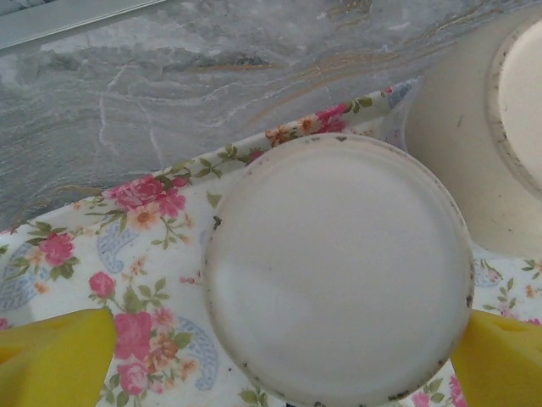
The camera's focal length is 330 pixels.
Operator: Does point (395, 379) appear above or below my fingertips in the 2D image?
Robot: In the 2D image, point (395, 379) is below the fingertips.
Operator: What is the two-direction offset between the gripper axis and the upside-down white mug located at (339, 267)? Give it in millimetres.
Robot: The offset is 14 mm to the right and 24 mm up.
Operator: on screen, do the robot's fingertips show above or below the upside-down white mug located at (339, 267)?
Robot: In the picture, the robot's fingertips are below the upside-down white mug located at (339, 267).
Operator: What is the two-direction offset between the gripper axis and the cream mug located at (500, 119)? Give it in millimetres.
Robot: The offset is 63 mm to the right and 53 mm up.
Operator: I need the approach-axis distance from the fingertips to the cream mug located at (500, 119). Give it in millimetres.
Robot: Roughly 28 mm ahead of the tips.
